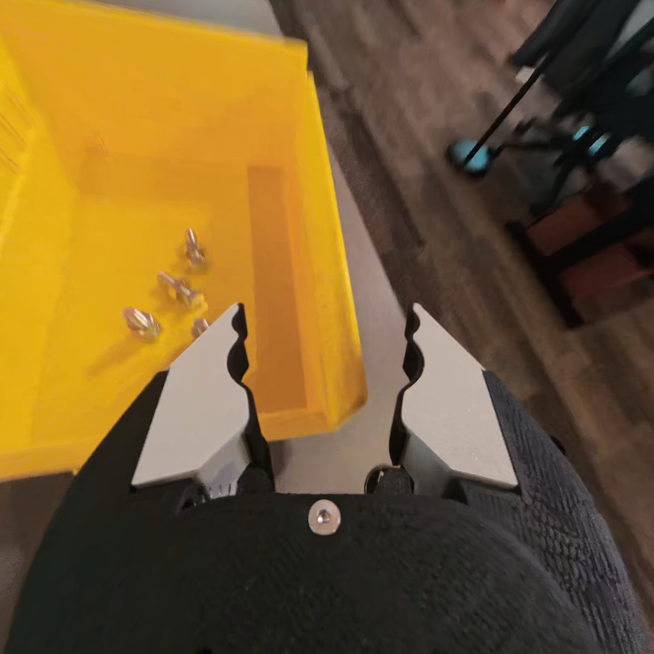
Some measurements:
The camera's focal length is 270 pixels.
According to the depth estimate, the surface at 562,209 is 116.9 cm from the camera.
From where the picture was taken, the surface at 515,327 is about 113.7 cm away.
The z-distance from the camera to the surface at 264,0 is 41.4 cm.
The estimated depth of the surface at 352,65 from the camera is 152.9 cm.
